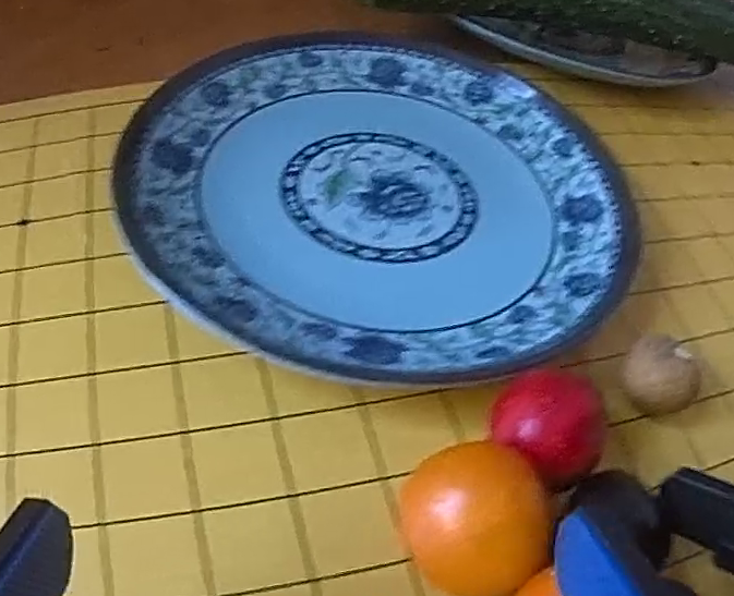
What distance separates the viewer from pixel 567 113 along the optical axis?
9.91 inches

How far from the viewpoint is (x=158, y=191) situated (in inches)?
8.07

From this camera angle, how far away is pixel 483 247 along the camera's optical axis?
0.705ft

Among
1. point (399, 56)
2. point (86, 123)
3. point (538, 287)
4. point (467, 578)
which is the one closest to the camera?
point (467, 578)

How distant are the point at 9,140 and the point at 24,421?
0.133 meters

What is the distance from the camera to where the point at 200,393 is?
172 millimetres

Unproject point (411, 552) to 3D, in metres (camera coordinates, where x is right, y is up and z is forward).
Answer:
(0.011, -0.056, 0.140)

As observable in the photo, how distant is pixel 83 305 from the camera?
0.186 metres

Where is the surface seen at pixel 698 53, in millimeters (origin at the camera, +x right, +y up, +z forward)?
(176, 128, 303)

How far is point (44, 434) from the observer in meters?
0.157

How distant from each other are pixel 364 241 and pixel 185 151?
0.071 metres

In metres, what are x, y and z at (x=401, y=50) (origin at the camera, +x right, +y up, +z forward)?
(0.016, 0.105, 0.271)

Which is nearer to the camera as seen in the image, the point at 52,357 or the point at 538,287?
the point at 52,357

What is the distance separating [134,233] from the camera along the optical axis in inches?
7.11

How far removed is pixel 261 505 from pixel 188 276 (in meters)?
0.067

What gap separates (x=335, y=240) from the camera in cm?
20.8

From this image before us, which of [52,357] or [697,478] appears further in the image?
[52,357]

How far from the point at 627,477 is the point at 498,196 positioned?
0.117 meters

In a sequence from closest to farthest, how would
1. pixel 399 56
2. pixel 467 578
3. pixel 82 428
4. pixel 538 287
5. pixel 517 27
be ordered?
pixel 467 578, pixel 82 428, pixel 538 287, pixel 399 56, pixel 517 27

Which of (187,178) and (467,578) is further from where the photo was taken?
(187,178)

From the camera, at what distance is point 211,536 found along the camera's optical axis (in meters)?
0.147

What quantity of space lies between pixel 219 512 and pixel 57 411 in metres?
0.053

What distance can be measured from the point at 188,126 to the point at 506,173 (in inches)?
4.64
